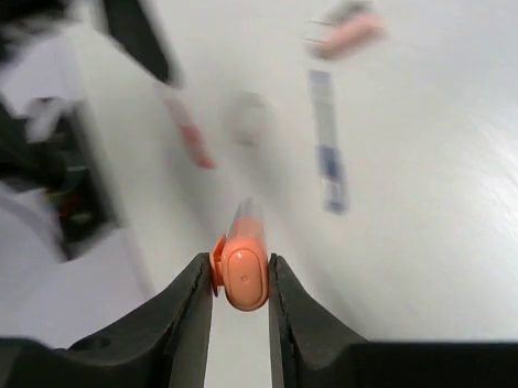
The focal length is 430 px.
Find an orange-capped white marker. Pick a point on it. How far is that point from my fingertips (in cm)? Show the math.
Where the fingertips would meet: pixel (242, 266), depth ≈ 14.9 cm
Orange-capped white marker: pixel (239, 255), depth ≈ 13.3 cm
Ahead = object depth − fingertip depth = 13.3 − 14.9 = -1.6 cm
Right of the fingertips ≈ 0.0 cm
Down from the fingertips ≈ -0.5 cm
Distance = √(ahead² + right² + down²) = √((-1.6)² + 0.0² + (-0.5)²) = 1.7 cm
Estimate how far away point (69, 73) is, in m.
0.681
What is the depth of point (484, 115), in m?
0.363
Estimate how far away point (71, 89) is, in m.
0.672
